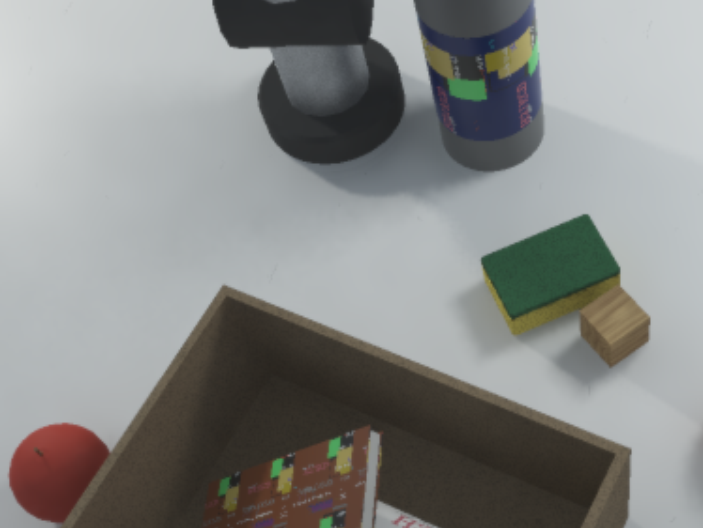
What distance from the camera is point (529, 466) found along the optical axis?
2.483 ft

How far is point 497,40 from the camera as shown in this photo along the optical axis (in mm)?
821

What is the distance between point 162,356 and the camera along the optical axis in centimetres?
90.9

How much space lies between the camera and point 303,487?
2.314 ft

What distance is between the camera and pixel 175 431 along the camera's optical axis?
780 mm

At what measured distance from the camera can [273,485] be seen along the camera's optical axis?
2.391 feet

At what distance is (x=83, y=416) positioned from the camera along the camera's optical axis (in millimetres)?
894

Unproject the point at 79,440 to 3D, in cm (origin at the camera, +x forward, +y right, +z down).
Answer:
(81.5, -19.2, 12.6)

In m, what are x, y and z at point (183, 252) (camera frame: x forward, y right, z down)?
(0.961, -0.139, -0.008)

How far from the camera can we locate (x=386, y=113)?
37.75 inches

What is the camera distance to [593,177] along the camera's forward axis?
92.1 centimetres
